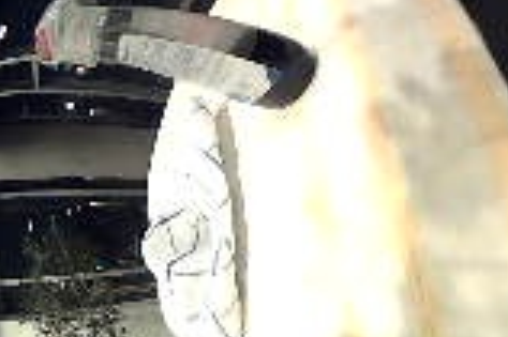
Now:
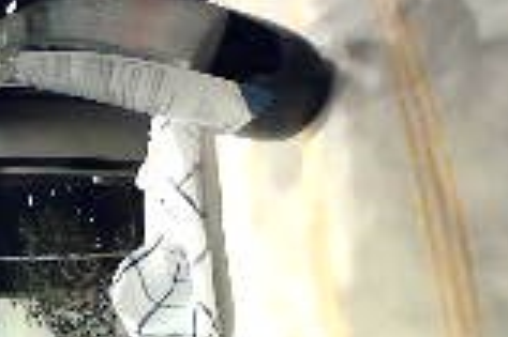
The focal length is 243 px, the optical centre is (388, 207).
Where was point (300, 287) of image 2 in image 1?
[299, 196]
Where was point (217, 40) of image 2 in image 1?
[251, 41]
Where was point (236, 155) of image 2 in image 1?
[249, 123]
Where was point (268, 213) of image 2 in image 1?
[276, 156]
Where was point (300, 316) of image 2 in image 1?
[299, 218]
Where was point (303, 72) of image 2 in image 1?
[298, 59]
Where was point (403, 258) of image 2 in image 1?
[357, 150]
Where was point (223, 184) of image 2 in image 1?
[238, 146]
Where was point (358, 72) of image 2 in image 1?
[330, 57]
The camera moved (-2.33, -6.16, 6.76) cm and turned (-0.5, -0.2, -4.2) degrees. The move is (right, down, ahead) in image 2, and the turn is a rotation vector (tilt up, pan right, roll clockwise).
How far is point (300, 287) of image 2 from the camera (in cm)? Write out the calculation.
Match in image 1: (299, 196)
Lens distortion: too large to triangulate
Depth ≈ 12.9 cm
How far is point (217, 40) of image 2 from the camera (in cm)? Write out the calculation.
Match in image 1: (251, 41)
Lens distortion: too large to triangulate
Depth ≈ 6.6 cm
